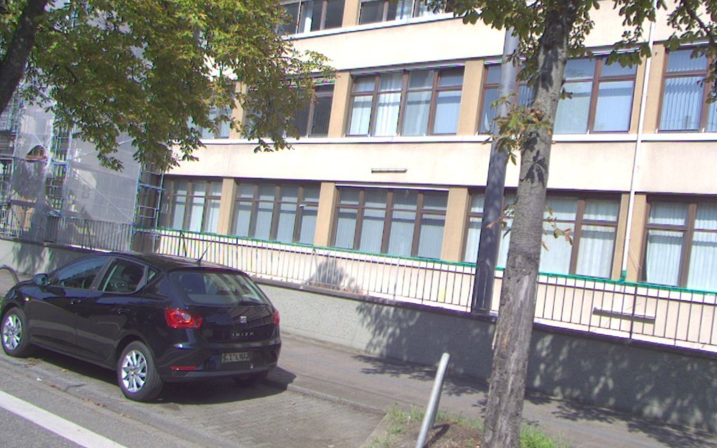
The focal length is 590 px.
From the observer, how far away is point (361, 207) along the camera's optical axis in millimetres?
22728

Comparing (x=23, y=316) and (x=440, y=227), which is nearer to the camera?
(x=23, y=316)

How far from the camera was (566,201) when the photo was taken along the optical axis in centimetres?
1807

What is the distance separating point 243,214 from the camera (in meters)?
27.3

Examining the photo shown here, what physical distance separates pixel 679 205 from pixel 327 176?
505 inches

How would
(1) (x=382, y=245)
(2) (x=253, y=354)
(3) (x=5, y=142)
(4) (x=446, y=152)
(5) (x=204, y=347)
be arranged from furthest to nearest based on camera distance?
(3) (x=5, y=142) > (1) (x=382, y=245) > (4) (x=446, y=152) > (2) (x=253, y=354) > (5) (x=204, y=347)

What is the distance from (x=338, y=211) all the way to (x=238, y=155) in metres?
5.99

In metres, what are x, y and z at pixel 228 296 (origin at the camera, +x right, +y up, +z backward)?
(-1.43, -0.78, -6.81)

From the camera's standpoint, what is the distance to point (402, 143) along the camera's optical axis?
71.1 ft

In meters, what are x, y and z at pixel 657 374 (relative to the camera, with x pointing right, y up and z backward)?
(3.93, -1.89, -7.30)

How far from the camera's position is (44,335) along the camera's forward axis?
877 cm

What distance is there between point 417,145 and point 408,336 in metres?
12.4

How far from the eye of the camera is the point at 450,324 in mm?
9301

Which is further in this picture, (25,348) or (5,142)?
(5,142)

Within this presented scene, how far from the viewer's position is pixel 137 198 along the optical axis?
28668 mm

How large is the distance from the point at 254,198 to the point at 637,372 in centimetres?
2095

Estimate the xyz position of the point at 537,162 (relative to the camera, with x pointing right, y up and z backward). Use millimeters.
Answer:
(1412, 471, -4604)

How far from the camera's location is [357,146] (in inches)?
905

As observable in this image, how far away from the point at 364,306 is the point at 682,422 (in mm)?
5389

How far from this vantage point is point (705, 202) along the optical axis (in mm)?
15543

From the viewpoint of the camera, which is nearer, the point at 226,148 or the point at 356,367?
the point at 356,367

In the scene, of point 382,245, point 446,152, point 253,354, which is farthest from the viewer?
point 382,245

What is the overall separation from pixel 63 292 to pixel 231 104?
15.2ft
